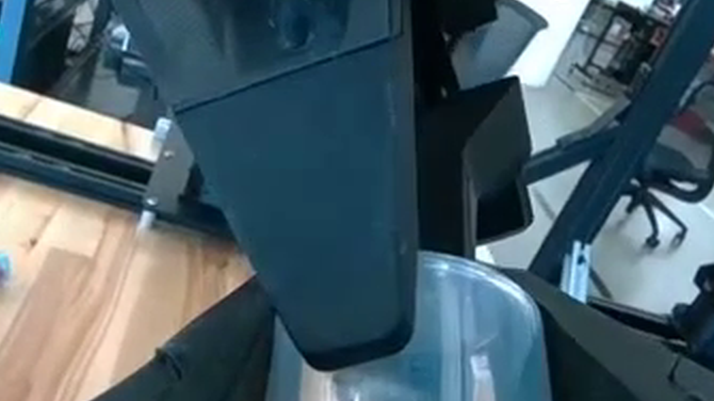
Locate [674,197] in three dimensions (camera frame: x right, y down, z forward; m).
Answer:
(1.708, -0.020, 3.744)

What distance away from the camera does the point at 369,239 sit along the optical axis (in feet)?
0.264

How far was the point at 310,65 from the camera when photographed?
0.260 ft

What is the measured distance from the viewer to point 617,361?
75 mm

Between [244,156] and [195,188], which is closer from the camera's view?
[244,156]

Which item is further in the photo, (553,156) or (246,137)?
(553,156)

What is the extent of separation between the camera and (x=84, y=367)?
1.534 ft

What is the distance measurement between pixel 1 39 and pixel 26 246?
122.5cm

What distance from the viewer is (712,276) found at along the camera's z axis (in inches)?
32.28

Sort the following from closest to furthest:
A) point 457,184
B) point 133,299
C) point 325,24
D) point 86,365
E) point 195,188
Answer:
point 325,24, point 457,184, point 86,365, point 133,299, point 195,188

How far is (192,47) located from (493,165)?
69 mm

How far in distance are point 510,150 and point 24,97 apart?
72.3cm

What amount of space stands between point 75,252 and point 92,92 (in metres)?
1.935

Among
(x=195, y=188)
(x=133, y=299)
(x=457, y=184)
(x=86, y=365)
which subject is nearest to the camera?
(x=457, y=184)

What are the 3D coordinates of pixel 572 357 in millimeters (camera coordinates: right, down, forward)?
(24, 17, 78)

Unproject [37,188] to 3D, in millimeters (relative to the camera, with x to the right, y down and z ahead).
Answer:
(-292, -11, 621)

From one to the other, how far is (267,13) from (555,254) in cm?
68.4

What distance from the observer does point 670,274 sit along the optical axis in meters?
3.298

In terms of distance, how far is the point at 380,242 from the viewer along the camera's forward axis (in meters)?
0.080

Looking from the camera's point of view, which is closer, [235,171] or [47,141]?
[235,171]

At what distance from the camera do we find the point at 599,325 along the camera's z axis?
0.281 feet

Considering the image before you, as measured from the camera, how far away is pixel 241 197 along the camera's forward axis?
0.266ft

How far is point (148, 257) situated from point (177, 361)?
555 millimetres
